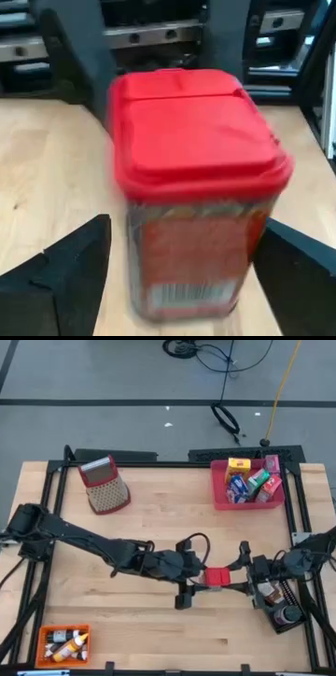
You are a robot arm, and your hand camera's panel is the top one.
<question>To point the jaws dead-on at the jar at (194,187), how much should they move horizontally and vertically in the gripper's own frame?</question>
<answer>Right by 0.000 m, up by 0.029 m</answer>
